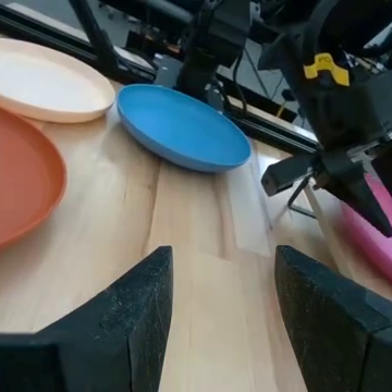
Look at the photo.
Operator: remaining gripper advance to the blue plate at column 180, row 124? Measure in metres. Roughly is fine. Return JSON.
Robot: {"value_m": 0.43}
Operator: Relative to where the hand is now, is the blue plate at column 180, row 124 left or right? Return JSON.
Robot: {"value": "left"}
